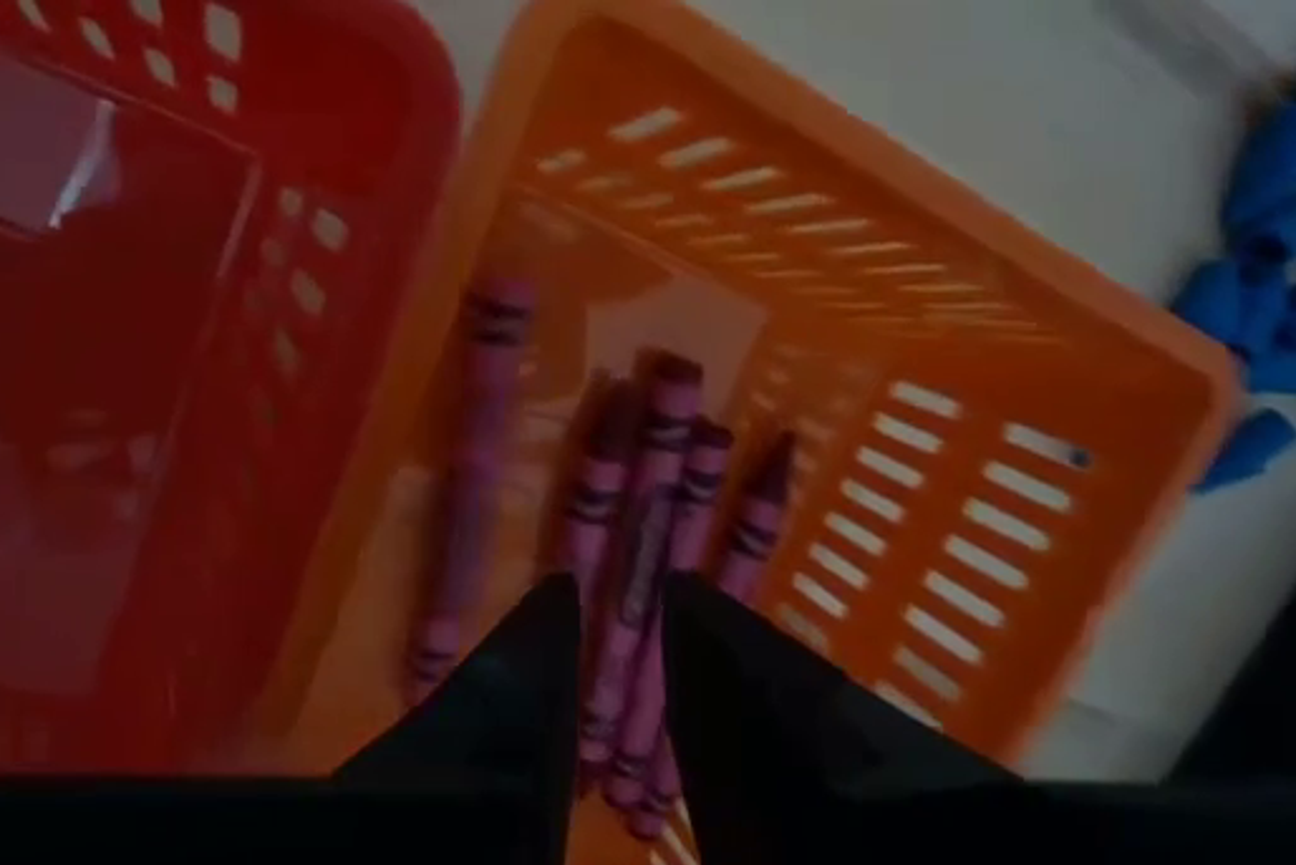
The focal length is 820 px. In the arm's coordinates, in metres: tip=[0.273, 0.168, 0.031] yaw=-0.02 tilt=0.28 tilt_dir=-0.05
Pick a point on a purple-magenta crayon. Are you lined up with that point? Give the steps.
Purple-magenta crayon: at (629, 568)
Going straight down, the gripper lands at: (548, 487)
Gap right in the image: about 0.014 m
Gap up in the image: about -0.016 m
Image right, in the arm's axes = (cos(yaw), sin(yaw)) = (cos(-0.02), sin(-0.02)) = (1.000, -0.020)
Image up, in the arm's axes = (-sin(yaw), cos(yaw)) = (0.020, 1.000)
Move = gap right * image right + gap up * image up = 0.014 * (1.000, -0.020) + (-0.016) * (0.020, 1.000) = (0.014, -0.016) m
New position = tip + move = (0.273, 0.168) + (0.014, -0.016) = (0.287, 0.152) m
Distance to move = sqrt(0.014^2 + (-0.016)^2) = 0.021 m
Lined up (within 0.02 m)? 0.021 >= 0.02, so no
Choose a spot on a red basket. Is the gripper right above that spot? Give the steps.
Red basket: at (114, 303)
Going straight down, the gripper lands at: (548, 487)
Gap right in the image: about -0.063 m
Gap up in the image: about 0.036 m
Image right, in the arm's axes = (cos(yaw), sin(yaw)) = (cos(-0.02), sin(-0.02)) = (1.000, -0.020)
Image up, in the arm's axes = (-sin(yaw), cos(yaw)) = (0.020, 1.000)
Move = gap right * image right + gap up * image up = -0.063 * (1.000, -0.020) + 0.036 * (0.020, 1.000) = (-0.062, 0.037) m
New position = tip + move = (0.273, 0.168) + (-0.062, 0.037) = (0.211, 0.205) m
Distance to move = sqrt((-0.062)^2 + 0.037^2) = 0.072 m
Lined up (within 0.02 m)? 0.072 >= 0.02, so no
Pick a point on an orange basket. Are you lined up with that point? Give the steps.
Orange basket: at (994, 379)
Going straight down, the gripper lands at: (548, 487)
Gap right in the image: about 0.071 m
Gap up in the image: about 0.020 m
Image right, in the arm's axes = (cos(yaw), sin(yaw)) = (cos(-0.02), sin(-0.02)) = (1.000, -0.020)
Image up, in the arm's axes = (-sin(yaw), cos(yaw)) = (0.020, 1.000)
Move = gap right * image right + gap up * image up = 0.071 * (1.000, -0.020) + 0.020 * (0.020, 1.000) = (0.071, 0.019) m
New position = tip + move = (0.273, 0.168) + (0.071, 0.019) = (0.344, 0.187) m
Distance to move = sqrt(0.071^2 + 0.019^2) = 0.073 m
Lined up (within 0.02 m)? 0.073 >= 0.02, so no
